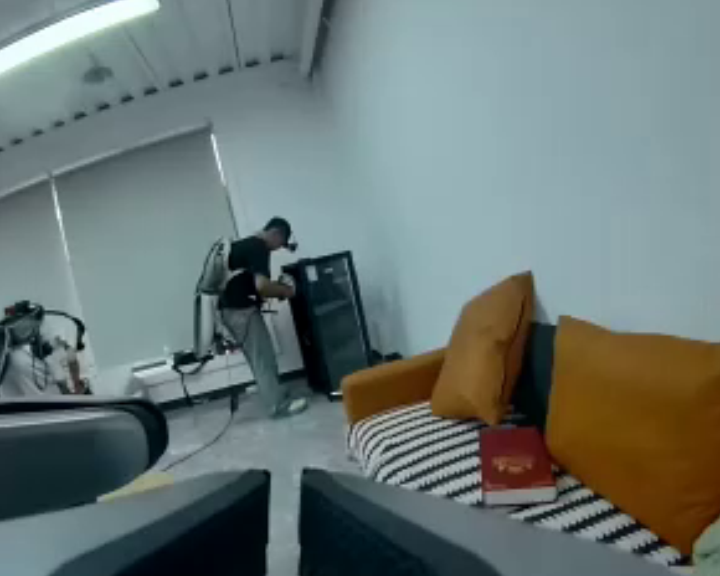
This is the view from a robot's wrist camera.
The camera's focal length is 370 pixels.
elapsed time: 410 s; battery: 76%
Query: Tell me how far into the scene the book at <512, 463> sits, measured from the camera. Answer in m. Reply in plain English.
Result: From the viewpoint of this photo, the book at <512, 463> is 0.89 metres away.
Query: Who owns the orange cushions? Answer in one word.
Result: Unknown
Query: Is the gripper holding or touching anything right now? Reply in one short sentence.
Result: No, nothing can be seen between its jaws.
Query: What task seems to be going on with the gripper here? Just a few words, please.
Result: Possibly reaching toward the sofa
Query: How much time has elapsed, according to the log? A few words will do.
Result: 410 seconds
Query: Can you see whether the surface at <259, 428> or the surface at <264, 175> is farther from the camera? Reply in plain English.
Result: Of the surface at <259, 428> and the surface at <264, 175>, the one with the larger depth is the surface at <264, 175>.
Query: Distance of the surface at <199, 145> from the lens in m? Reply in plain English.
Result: The distance between the lens and the surface at <199, 145> is 3.12 metres.
